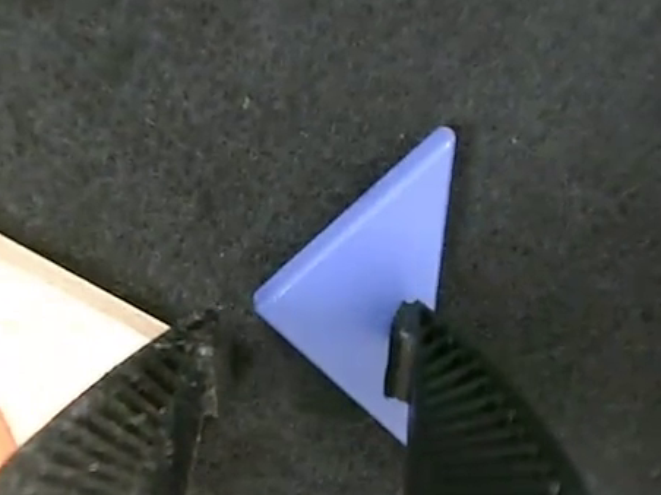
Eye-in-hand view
The distance from the camera to the violet-blue triangle at column 372, row 279 comes out to 130mm.
Of point column 113, row 351 and point column 117, row 416, the shallower in depth is point column 117, row 416.
From the lens, point column 639, row 326 is about 144mm away.
Point column 337, row 64 sits 118mm from the camera.
From the look of it, point column 91, row 232 is 123mm from the camera.
